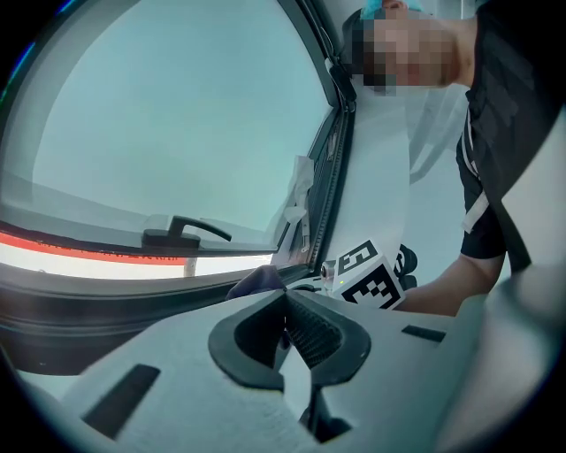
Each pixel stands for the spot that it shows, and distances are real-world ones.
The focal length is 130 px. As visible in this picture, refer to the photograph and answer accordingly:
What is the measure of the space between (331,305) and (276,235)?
48.8 cm

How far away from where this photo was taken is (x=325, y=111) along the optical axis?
0.514 m

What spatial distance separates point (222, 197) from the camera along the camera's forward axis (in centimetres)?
31.7

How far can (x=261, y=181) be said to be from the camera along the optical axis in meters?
0.401

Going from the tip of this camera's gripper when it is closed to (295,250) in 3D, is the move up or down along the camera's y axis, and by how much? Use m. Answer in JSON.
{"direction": "down", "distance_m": 0.057}

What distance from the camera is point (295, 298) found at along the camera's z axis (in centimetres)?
8.9

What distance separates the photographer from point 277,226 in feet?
1.834

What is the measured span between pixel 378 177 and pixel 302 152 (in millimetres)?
326

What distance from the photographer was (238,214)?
0.379 metres

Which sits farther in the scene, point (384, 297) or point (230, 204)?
point (230, 204)

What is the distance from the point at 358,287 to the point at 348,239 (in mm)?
414

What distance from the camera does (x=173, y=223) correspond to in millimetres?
218

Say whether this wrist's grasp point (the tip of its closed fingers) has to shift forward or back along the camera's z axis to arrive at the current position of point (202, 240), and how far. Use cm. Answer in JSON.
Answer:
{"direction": "forward", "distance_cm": 20.0}

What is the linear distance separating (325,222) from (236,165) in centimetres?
35.7

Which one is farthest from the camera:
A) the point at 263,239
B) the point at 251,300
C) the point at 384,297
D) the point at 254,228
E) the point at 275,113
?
the point at 263,239

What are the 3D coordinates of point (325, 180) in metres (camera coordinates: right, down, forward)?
(0.173, -0.182, 0.520)

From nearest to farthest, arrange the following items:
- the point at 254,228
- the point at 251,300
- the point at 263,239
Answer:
the point at 251,300, the point at 254,228, the point at 263,239

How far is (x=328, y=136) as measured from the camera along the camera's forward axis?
52.9 cm

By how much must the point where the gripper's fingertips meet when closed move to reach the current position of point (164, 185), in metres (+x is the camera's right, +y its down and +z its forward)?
(-0.233, -0.129, 0.089)

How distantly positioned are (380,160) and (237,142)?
54.7cm

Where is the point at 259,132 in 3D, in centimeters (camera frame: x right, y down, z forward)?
(-6.4, -25.5, 32.1)

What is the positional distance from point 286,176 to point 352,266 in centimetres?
42.9

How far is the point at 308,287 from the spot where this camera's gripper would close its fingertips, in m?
0.100

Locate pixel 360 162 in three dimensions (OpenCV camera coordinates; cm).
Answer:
(33.4, -27.1, 49.7)

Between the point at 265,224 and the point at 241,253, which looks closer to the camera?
the point at 241,253

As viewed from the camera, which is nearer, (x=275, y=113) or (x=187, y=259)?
(x=187, y=259)

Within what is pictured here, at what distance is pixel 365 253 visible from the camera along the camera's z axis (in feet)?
0.445
